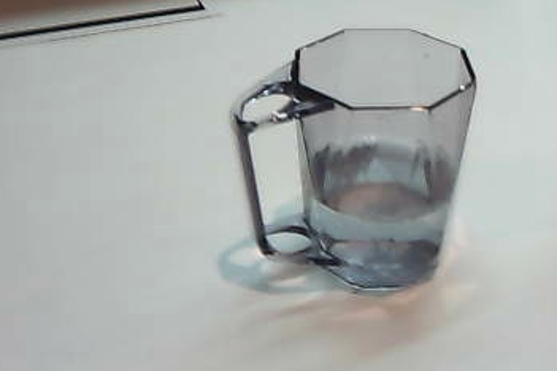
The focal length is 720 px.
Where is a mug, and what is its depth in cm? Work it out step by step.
Position in the image: (408, 83)
Opposite edges: (319, 265), (369, 29)
Apparent size = sqrt((369 - 319)^2 + (265 - 29)^2) = 241 px
Real size: about 11.2 cm
Distance from the camera = focal length * real size / apparent size = 720 * 11.2 / 241 = 33.5 cm
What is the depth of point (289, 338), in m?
0.31
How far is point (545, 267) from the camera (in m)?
0.35
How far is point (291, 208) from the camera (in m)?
0.38
